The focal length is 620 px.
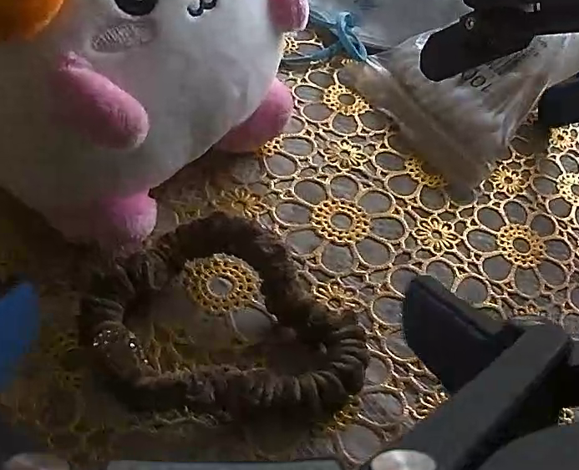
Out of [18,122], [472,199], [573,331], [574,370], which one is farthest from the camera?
[472,199]

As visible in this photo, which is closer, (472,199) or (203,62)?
(203,62)

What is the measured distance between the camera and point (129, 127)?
144 mm

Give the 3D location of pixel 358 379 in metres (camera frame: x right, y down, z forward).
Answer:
(0.019, 0.039, 0.165)

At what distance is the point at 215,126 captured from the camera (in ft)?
0.594

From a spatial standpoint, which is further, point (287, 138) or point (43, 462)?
point (287, 138)

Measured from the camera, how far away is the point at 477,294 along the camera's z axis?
0.203m

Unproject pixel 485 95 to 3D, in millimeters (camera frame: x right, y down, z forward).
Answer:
(81, -54, 243)

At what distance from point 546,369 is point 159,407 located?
0.100 metres

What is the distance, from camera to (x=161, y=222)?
0.652 ft

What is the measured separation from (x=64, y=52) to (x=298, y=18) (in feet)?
0.271

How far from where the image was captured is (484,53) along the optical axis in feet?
0.646

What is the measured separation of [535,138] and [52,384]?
8.61 inches

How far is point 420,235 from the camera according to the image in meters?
0.216

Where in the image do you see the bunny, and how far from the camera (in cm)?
(136,63), 14.8 cm

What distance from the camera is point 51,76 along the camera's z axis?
0.137 meters

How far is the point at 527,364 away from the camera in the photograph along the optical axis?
0.300 feet

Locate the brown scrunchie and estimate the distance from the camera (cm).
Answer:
(228, 331), 17.8 cm

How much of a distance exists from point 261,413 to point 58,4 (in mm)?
115
